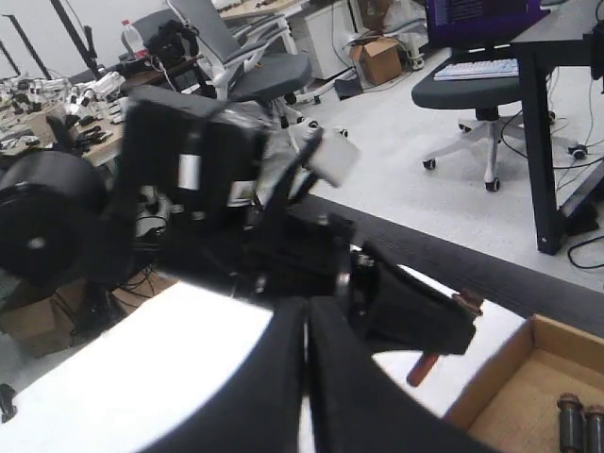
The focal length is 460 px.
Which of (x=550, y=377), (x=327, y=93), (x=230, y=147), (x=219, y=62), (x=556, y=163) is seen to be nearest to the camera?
(x=230, y=147)

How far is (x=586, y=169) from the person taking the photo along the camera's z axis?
1.768 metres

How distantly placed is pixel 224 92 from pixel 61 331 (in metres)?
1.438

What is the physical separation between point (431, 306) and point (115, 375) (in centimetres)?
54.5

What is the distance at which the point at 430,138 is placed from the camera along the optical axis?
2.452 m

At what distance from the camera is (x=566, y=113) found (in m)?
2.179

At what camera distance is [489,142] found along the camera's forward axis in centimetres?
199.7

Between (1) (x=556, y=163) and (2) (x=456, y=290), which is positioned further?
(1) (x=556, y=163)

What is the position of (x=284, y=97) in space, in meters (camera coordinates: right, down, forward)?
(-0.113, -0.643, 2.764)

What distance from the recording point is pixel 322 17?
357.2 cm

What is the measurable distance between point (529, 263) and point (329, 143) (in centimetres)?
145.6

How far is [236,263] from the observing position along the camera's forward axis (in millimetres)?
263

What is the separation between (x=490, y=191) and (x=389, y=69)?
1.735m

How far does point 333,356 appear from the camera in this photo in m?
0.088

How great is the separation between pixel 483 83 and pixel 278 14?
6.602 feet

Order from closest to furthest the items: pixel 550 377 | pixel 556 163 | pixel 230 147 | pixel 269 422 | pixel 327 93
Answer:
pixel 269 422 → pixel 230 147 → pixel 550 377 → pixel 556 163 → pixel 327 93

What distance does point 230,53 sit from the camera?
8.525ft

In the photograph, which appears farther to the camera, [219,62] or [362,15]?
[362,15]

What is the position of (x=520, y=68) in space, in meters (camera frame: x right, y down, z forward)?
(0.578, -0.365, 1.244)

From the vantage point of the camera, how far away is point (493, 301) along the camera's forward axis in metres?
0.542

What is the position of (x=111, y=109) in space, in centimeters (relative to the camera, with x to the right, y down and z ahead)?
(-80.9, -40.4, 196.8)

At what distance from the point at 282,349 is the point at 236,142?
167 mm

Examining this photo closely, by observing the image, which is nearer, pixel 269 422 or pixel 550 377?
pixel 269 422
